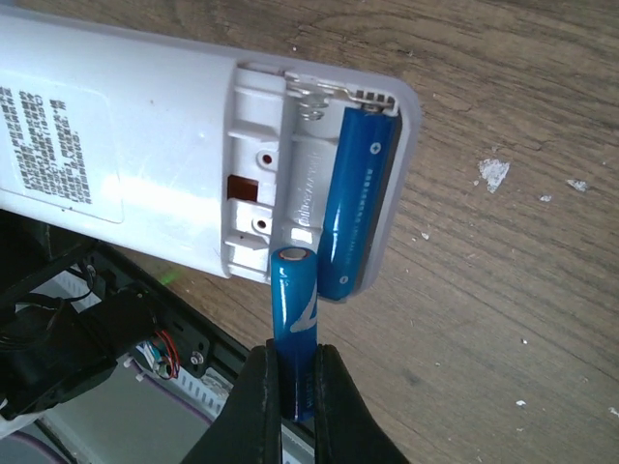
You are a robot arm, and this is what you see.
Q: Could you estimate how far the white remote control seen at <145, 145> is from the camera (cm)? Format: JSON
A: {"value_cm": 8.0}
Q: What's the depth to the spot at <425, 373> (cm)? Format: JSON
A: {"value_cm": 29.1}
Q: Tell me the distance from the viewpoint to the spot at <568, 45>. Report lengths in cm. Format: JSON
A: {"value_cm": 19.1}
